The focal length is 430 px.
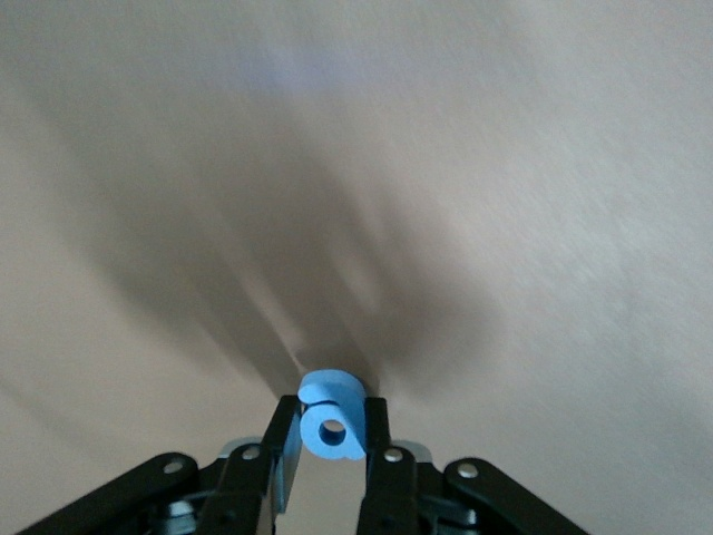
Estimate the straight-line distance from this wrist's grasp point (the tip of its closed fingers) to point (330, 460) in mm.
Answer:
19

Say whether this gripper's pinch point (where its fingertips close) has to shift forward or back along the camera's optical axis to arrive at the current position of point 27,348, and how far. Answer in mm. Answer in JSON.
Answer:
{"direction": "forward", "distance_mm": 21}

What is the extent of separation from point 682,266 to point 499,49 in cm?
8.3

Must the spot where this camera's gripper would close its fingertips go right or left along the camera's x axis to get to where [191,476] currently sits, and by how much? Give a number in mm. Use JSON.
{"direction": "left", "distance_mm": 32}

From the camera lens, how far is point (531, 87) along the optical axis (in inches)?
4.60

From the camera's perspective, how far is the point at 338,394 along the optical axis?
145mm

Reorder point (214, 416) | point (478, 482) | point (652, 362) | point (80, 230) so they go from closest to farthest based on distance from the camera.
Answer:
point (478, 482)
point (652, 362)
point (80, 230)
point (214, 416)

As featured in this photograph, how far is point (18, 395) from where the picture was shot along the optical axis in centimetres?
19.6

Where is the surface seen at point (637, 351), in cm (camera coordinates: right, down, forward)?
(8.9, 2.5, 13.7)

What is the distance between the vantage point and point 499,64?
0.116 metres

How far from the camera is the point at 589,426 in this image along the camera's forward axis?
150mm

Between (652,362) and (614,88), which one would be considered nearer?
(614,88)

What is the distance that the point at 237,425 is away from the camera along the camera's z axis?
0.179 m

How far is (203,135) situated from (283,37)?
0.040 metres

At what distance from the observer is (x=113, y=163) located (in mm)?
147

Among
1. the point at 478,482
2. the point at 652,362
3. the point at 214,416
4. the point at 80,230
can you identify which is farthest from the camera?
the point at 214,416

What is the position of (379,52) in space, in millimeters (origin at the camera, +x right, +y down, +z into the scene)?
(5, -61, 120)

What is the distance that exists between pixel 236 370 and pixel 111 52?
0.117 m

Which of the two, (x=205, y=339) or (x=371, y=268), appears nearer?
(x=371, y=268)

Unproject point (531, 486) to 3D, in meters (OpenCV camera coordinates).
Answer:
(0.066, 0.082, 0.163)

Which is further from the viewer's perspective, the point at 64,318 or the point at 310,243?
the point at 64,318

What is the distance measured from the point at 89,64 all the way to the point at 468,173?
0.407ft

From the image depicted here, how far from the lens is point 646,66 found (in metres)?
0.110

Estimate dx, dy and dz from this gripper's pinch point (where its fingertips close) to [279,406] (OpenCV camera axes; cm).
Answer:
(-1.8, -1.5, -1.4)

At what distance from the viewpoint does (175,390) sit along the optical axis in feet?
0.585

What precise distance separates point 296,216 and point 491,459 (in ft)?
0.379

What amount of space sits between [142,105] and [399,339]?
0.115 m
